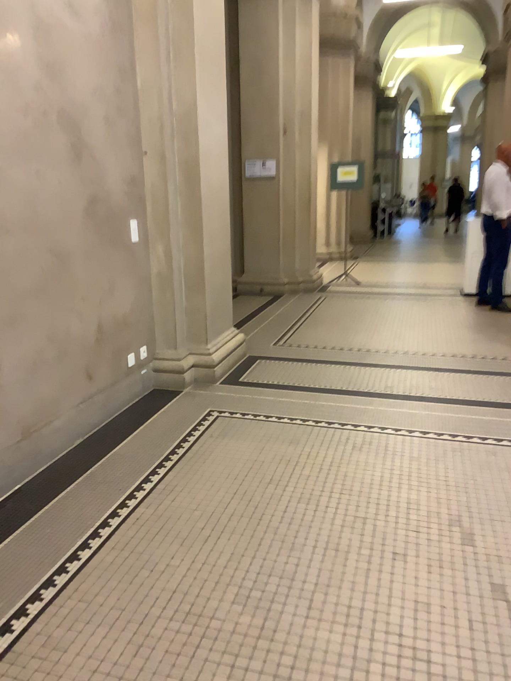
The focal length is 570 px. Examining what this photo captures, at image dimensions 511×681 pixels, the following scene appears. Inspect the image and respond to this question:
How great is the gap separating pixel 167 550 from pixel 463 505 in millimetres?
1321

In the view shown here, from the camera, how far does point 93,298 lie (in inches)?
135

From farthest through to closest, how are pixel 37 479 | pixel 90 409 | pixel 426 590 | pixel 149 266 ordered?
1. pixel 149 266
2. pixel 90 409
3. pixel 37 479
4. pixel 426 590

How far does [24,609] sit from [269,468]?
1336 millimetres

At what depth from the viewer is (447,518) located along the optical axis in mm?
2463

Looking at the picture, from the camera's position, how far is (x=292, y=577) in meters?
2.11

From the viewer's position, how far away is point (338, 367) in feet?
14.8

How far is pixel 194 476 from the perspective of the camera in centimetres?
288

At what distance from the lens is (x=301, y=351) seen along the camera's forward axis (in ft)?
16.0

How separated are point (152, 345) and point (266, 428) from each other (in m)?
1.23

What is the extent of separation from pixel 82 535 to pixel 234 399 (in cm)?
167

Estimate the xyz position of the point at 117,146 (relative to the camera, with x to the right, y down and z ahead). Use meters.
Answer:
(-0.87, -1.19, 3.62)

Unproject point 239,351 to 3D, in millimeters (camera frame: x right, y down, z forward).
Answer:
(-128, 156, 4891)

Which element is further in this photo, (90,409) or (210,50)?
(210,50)

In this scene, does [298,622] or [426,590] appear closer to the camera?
[298,622]

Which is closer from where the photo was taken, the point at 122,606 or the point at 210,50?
the point at 122,606

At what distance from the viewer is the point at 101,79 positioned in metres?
3.38

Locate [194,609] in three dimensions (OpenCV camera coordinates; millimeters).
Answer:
(-208, 954, 1963)

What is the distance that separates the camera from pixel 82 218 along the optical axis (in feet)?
10.7

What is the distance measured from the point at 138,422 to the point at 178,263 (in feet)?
4.03

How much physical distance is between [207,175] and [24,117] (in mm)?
1763

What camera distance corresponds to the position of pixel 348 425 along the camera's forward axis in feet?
11.4

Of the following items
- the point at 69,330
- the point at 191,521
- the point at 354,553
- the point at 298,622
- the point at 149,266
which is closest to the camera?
the point at 298,622
